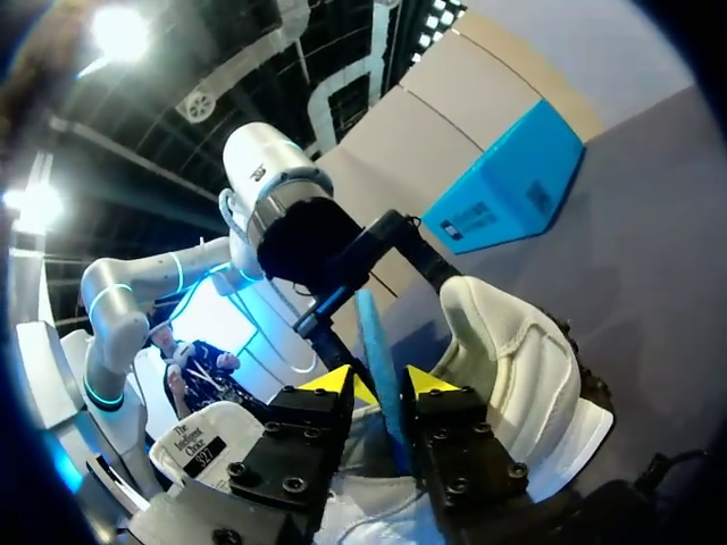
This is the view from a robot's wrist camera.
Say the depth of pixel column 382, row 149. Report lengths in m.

1.828 meters

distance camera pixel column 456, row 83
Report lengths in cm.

143.9 centimeters

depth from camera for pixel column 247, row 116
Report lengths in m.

3.223 meters

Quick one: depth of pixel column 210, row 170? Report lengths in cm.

360.7 centimeters

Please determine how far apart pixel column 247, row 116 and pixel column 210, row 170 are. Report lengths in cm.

133.6 centimeters

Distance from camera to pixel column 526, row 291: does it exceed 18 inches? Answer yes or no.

no

